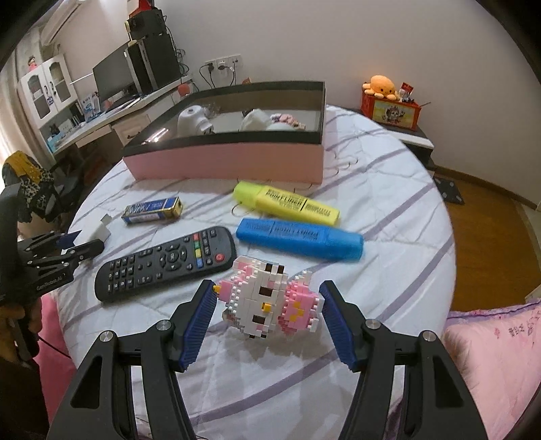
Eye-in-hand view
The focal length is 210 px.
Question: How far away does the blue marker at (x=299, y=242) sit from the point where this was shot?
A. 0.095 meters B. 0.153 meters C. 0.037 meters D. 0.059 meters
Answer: B

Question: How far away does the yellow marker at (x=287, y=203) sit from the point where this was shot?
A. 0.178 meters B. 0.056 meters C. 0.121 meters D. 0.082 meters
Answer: A

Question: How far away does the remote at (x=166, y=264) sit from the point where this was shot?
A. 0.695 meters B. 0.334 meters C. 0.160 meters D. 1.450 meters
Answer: C

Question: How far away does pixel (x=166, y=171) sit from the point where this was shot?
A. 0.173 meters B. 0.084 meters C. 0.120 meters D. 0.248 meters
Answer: D

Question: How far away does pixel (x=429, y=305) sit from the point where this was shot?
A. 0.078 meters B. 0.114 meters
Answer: B

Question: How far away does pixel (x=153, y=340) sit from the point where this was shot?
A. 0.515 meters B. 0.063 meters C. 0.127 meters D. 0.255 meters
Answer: B

